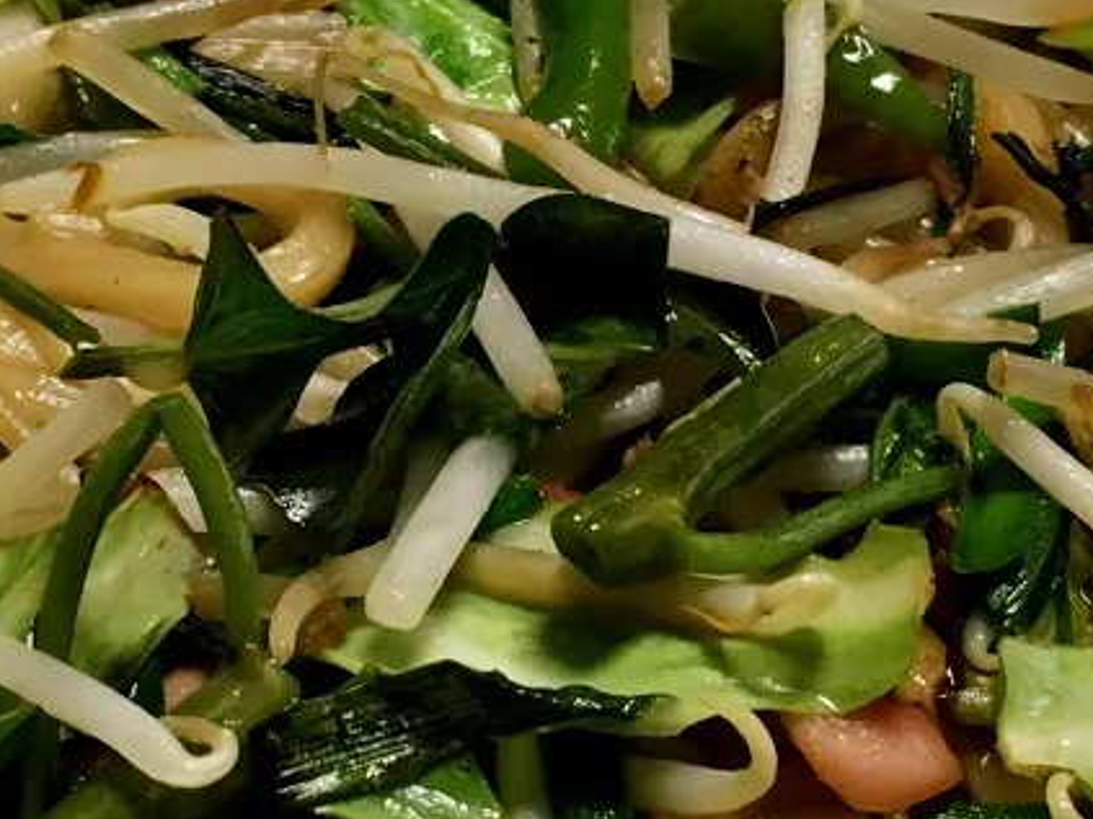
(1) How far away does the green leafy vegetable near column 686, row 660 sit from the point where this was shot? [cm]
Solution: 27.5 centimetres.
